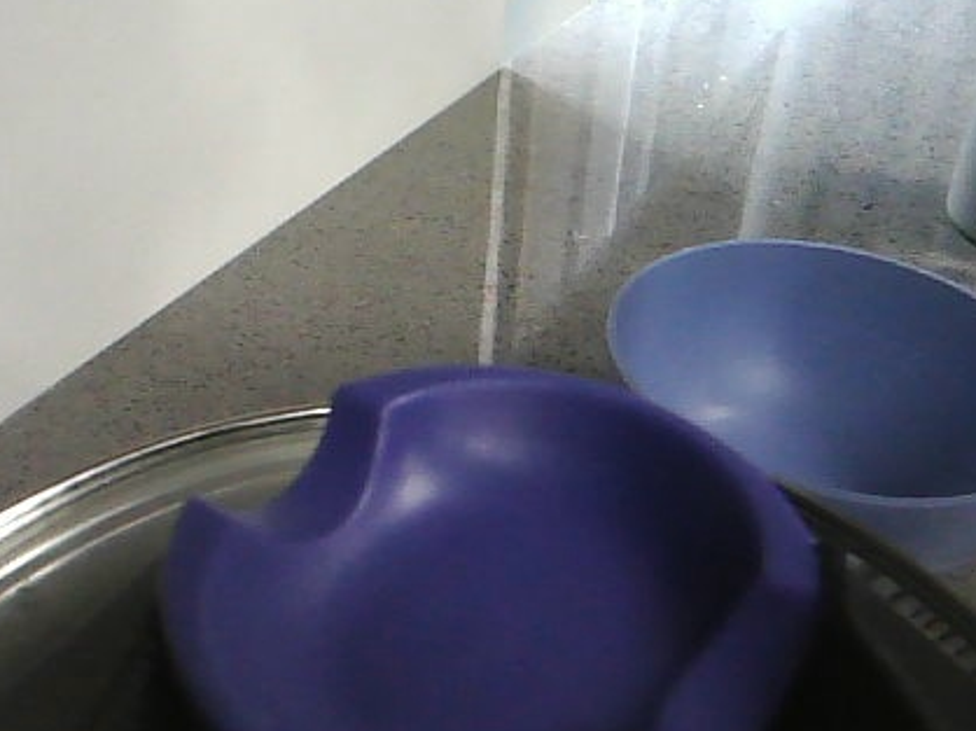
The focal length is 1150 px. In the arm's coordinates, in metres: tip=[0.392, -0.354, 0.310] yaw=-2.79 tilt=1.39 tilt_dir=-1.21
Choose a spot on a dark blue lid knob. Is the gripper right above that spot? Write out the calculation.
Dark blue lid knob: at (493, 599)
Going straight down, the gripper lands at: (502, 621)
Gap right in the image ≈ 0.000 m
Gap up in the image ≈ -0.006 m
Image right, in the arm's axes = (cos(yaw), sin(yaw)) = (cos(-2.79), sin(-2.79)) = (-0.939, -0.344)
Image up, in the arm's axes = (-sin(yaw), cos(yaw)) = (0.344, -0.939)
Move = gap right × image right + gap up × image up = 0.000 × (-0.939, -0.344) + (-0.006) × (0.344, -0.939) = (-0.002, 0.006) m
Target = tip + move = (0.392, -0.354) + (-0.002, 0.006) = (0.390, -0.348) m
Distance to move = √((-0.002)² + 0.006²) = 0.006 m
Lined up (within 0.02 m)? 0.006 < 0.02, so yes
